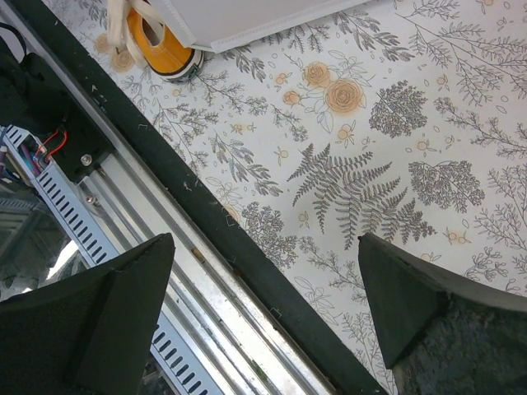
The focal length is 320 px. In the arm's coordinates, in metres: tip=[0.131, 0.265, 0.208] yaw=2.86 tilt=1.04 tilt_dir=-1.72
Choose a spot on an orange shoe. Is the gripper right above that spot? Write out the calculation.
Orange shoe: pixel (151, 41)
Where the gripper would land: (309, 246)
Error right in the image ≈ -0.161 m
Error up in the image ≈ 0.222 m
Image right, in the arm's axes = (cos(yaw), sin(yaw)) = (cos(2.86), sin(2.86)) = (-0.961, 0.278)
Image up, in the arm's axes = (-sin(yaw), cos(yaw)) = (-0.278, -0.961)
Move = error right * image right + error up * image up = -0.161 * (-0.961, 0.278) + 0.222 * (-0.278, -0.961) = (0.093, -0.258) m
Goal = tip + move = (0.131, 0.265) + (0.093, -0.258) = (0.224, 0.007) m
Length of the move = sqrt(0.093^2 + (-0.258)^2) = 0.274 m
Lined up (within 0.02 m)? 0.274 >= 0.02, so no
